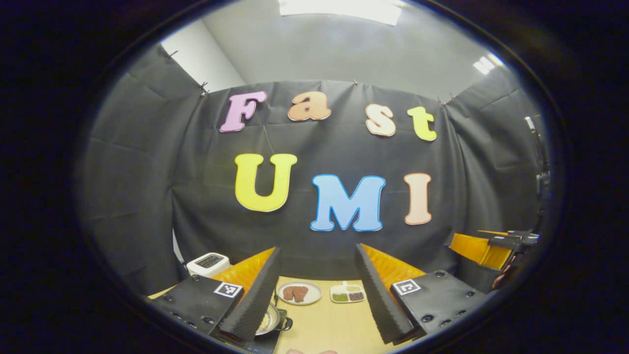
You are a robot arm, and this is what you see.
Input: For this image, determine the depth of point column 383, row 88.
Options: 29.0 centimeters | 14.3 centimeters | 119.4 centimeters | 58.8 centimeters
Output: 58.8 centimeters
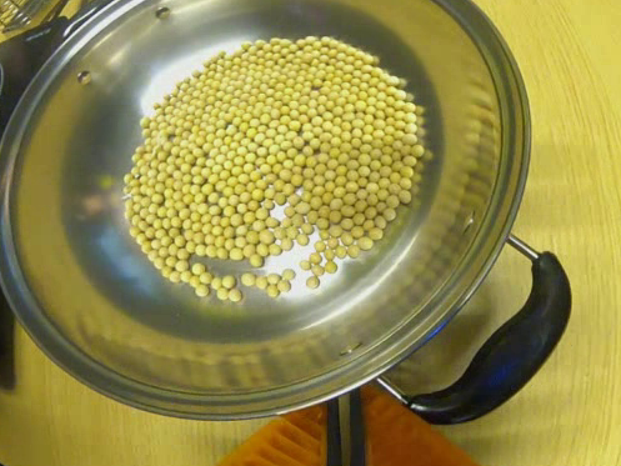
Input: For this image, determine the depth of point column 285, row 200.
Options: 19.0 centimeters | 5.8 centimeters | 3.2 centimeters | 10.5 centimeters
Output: 19.0 centimeters
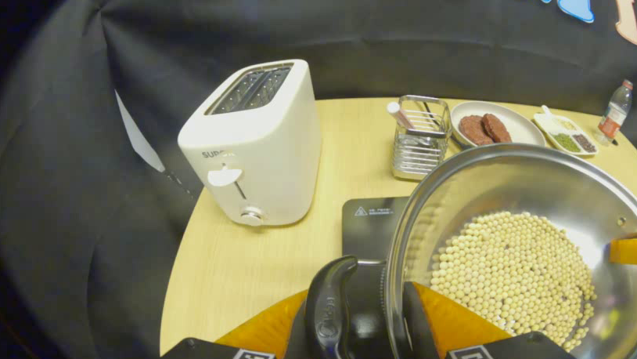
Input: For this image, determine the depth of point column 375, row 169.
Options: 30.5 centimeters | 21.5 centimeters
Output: 30.5 centimeters
